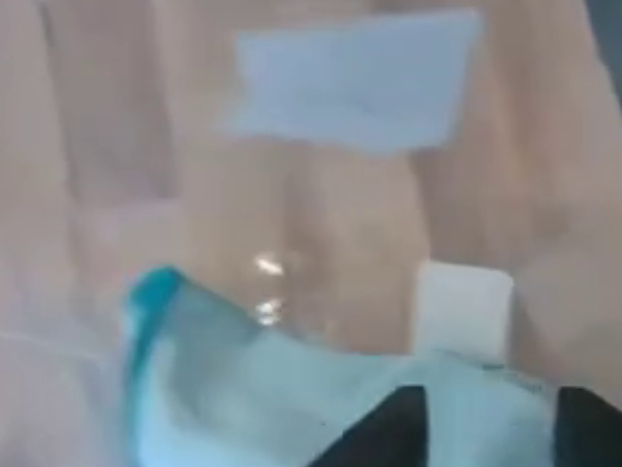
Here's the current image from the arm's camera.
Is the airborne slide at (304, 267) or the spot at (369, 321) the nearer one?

I'd need a view that shows the airborne slide, and this one doesn't.

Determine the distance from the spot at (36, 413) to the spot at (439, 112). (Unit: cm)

~19.0 cm

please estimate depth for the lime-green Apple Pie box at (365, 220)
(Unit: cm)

I don't see the lime-green Apple Pie box anywhere in the frame.

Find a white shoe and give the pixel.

I don't see any white shoe in this image.

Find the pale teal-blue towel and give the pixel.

(230, 428)

